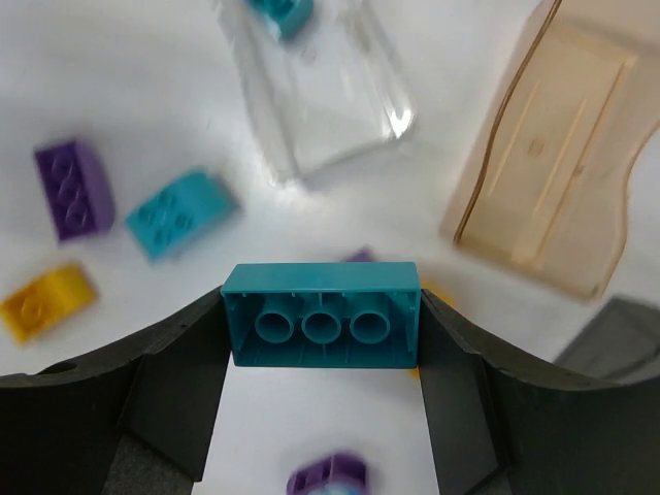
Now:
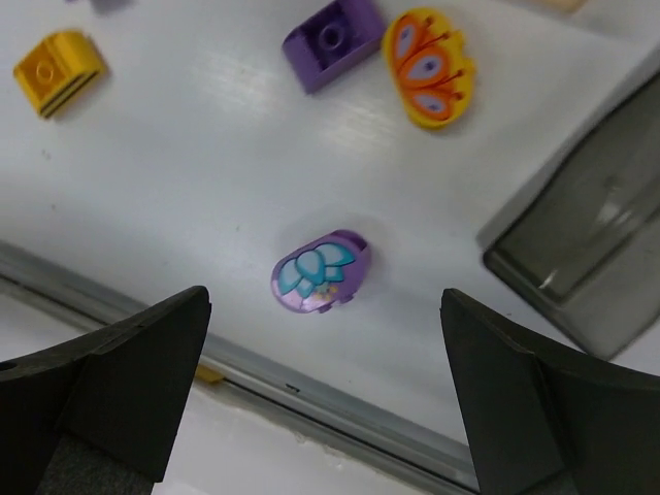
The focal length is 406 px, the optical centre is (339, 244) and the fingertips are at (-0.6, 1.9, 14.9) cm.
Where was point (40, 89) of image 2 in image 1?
[25, 326]
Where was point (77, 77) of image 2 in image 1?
[67, 313]
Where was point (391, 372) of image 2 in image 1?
out of view
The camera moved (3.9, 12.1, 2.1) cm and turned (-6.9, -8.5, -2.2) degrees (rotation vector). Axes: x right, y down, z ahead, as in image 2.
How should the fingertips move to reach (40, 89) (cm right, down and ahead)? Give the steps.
Match in image 1: (25, 326)
Lens distortion: small
Without the rotation = (25, 326) rotated by (6.9, 8.5, 2.2) degrees = (114, 261)
Disparity in y = 261 - 89 = 172 px
Pixels from centre = 261 - 244 = 17 px
Depth = (focal length * move down - pixels from centre * move ahead) / disparity = (406 * 12.1 - 17 * 2.1) / 172 = (4912.6 - 35.7) / 172 = 4876.9 / 172 = 28.4 cm
Right of the camera ≈ -21.2 cm
Down from the camera ≈ -11.0 cm
From the fingertips = (right, down, depth) - fingertips = (-21.2, -11.0, 28.4) - (-0.6, 1.9, 14.9) = (-20.6, -12.9, 13.5) cm
Between the fingers? no
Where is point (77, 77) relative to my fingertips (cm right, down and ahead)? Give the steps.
Match in image 1: (67, 313)
Lens distortion: small
Without the rotation = (67, 313) rotated by (6.9, 8.5, 2.2) degrees = (148, 251)
Disparity in y = 251 - 77 = 174 px
Pixels from centre = 251 - 244 = 7 px
Depth = (focal length * move down - pixels from centre * move ahead) / disparity = (406 * 12.1 - 7 * 2.1) / 174 = (4912.6 - 14.7) / 174 = 4897.9 / 174 = 28.1 cm
Right of the camera ≈ -18.3 cm
Down from the camera ≈ -11.8 cm
From the fingertips = (right, down, depth) - fingertips = (-18.3, -11.8, 28.1) - (-0.6, 1.9, 14.9) = (-17.7, -13.7, 13.2) cm
Between the fingers? no
